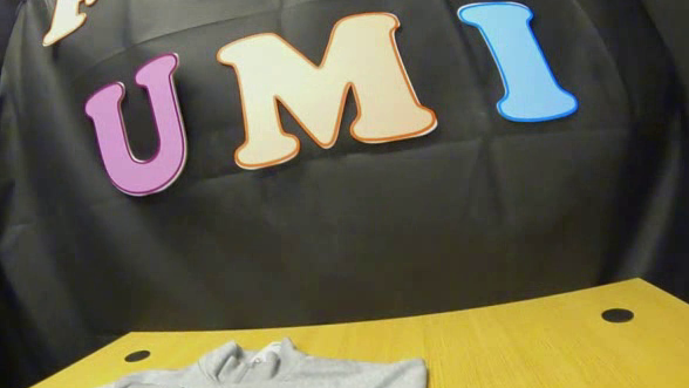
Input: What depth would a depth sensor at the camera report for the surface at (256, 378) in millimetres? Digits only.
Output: 462
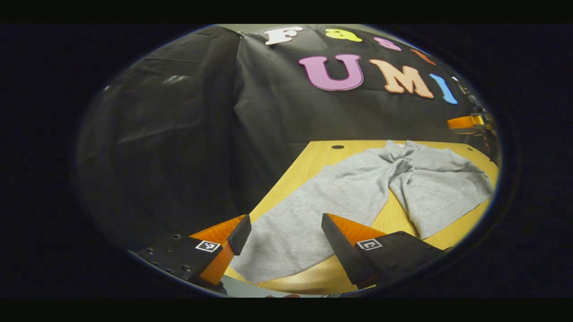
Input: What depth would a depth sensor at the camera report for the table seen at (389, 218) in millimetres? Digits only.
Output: 176
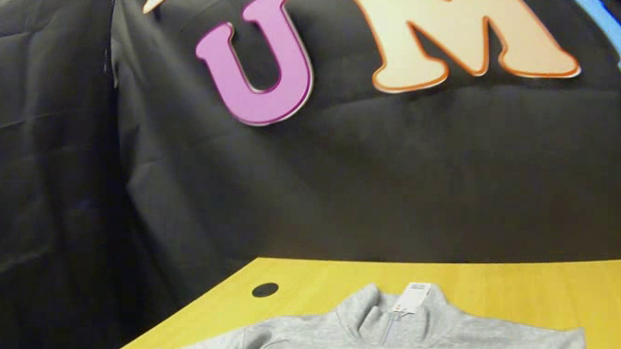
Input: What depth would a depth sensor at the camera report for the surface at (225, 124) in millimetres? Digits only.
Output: 660
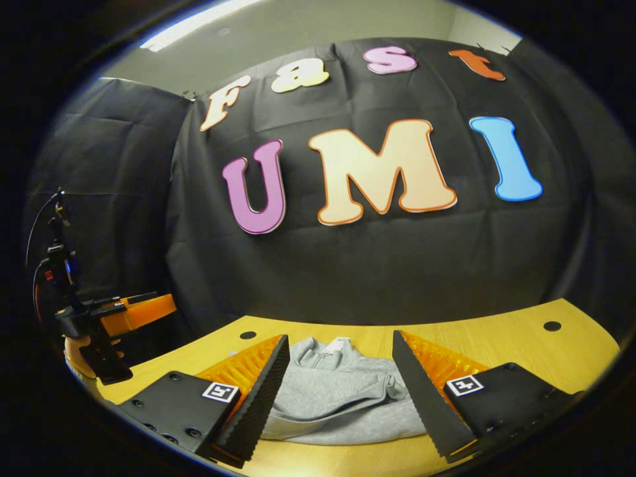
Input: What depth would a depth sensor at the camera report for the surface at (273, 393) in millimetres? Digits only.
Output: 84
